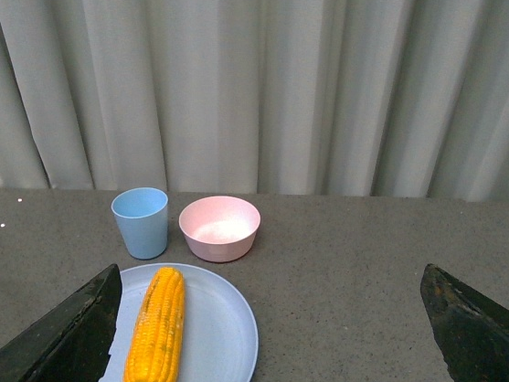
Move the jaws to point at the corn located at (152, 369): how far each way?
Answer: 0.082 m left and 0.229 m down, then it's aligned.
How far do the arm's fingertips sit from the cup?
Answer: Looks like 0.401 m.
What distance along the pointing axis separates the jaws from the corn?
Answer: The corn: 0.124 m.
